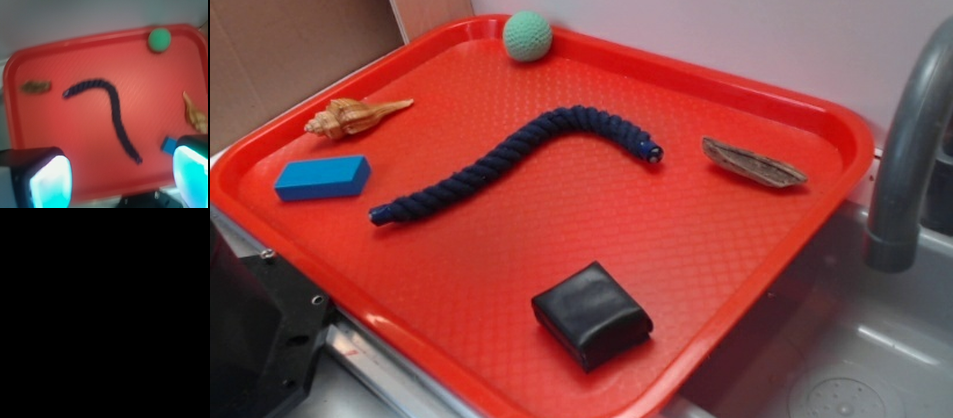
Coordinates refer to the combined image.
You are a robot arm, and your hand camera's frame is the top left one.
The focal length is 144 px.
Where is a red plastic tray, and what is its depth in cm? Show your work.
Pixel: (49, 57)
Endpoints: (100, 34), (127, 192)
Apparent span = √((127 − 100)² + (192 − 34)²) = 160 px
True span ≈ 29.5 cm
Depth = focal length × true span ÷ apparent span = 144 × 29.5 ÷ 160 = 26.6 cm
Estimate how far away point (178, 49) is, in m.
0.28
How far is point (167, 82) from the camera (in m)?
0.27
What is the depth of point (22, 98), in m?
0.26
